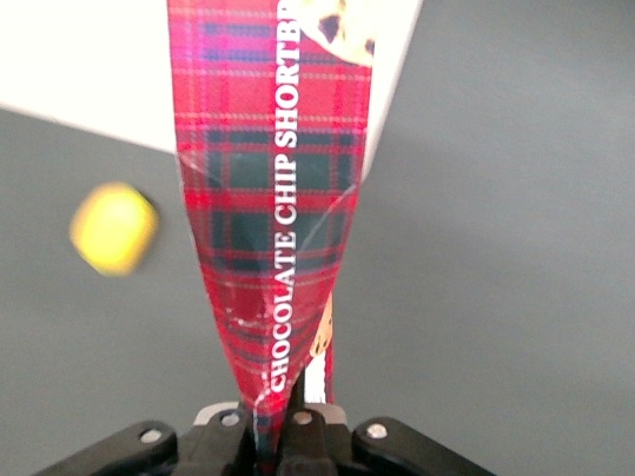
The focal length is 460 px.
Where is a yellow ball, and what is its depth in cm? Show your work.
Pixel: (113, 229)
Edge pixels: (88, 264), (140, 192)
Apparent size = sqrt((140 - 88)^2 + (264 - 192)^2) = 89 px
Real size ≈ 8.0 cm
Depth = focal length * real size / apparent size = 460 * 8.0 / 89 = 41.3 cm
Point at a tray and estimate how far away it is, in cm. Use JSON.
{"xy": [57, 35], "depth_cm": 37.1}
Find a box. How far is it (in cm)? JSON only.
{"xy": [273, 176], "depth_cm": 8.4}
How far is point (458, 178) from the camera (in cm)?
41.5
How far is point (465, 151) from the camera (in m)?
0.41
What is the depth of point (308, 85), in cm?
7.9
